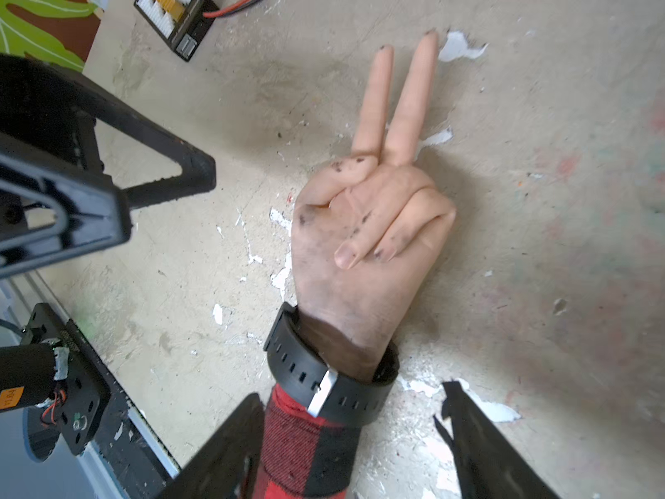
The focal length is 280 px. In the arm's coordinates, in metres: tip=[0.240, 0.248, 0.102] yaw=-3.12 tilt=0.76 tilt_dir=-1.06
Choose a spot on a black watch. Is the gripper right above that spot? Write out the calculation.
Black watch: pixel (337, 399)
Going straight down, the gripper lands at: (414, 362)
Offset right in the image ≈ -0.021 m
Offset up in the image ≈ -0.008 m
Image right, in the arm's axes = (cos(yaw), sin(yaw)) = (cos(-3.12), sin(-3.12)) = (-1.000, -0.022)
Image up, in the arm's axes = (-sin(yaw), cos(yaw)) = (0.022, -1.000)
Move = offset right * image right + offset up * image up = -0.021 * (-1.000, -0.022) + (-0.008) * (0.022, -1.000) = (0.021, 0.008) m
Goal = tip + move = (0.240, 0.248) + (0.021, 0.008) = (0.261, 0.256) m
Distance to move = sqrt(0.021^2 + 0.008^2) = 0.022 m
Lined up (within 0.02 m)? 0.022 >= 0.02, so no
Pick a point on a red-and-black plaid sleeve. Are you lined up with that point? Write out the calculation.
Red-and-black plaid sleeve: pixel (309, 448)
Going straight down, the gripper lands at: (414, 362)
Offset right in the image ≈ -0.038 m
Offset up in the image ≈ -0.030 m
Image right, in the arm's axes = (cos(yaw), sin(yaw)) = (cos(-3.12), sin(-3.12)) = (-1.000, -0.022)
Image up, in the arm's axes = (-sin(yaw), cos(yaw)) = (0.022, -1.000)
Move = offset right * image right + offset up * image up = -0.038 * (-1.000, -0.022) + (-0.030) * (0.022, -1.000) = (0.037, 0.031) m
Goal = tip + move = (0.240, 0.248) + (0.037, 0.031) = (0.277, 0.279) m
Distance to move = sqrt(0.037^2 + 0.031^2) = 0.048 m
Lined up (within 0.02 m)? 0.048 >= 0.02, so no
